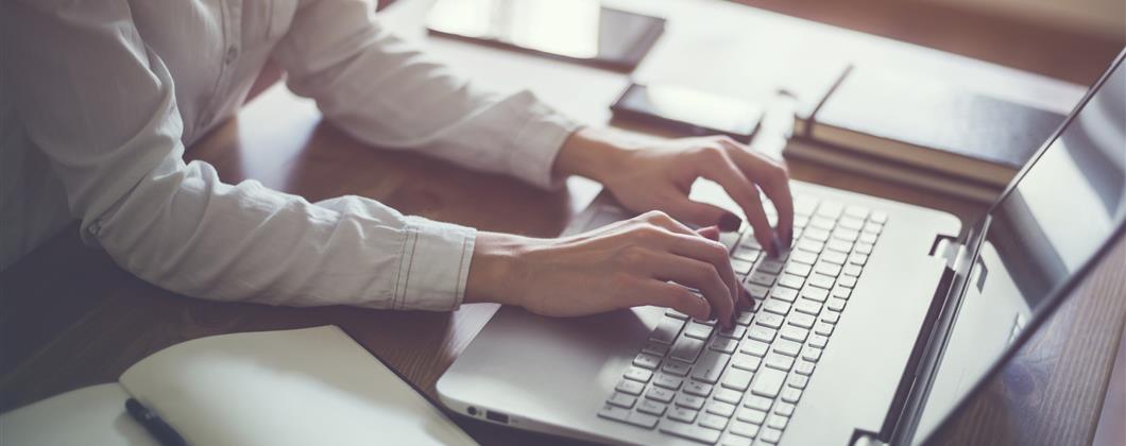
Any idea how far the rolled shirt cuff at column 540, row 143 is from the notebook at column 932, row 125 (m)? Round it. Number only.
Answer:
0.3
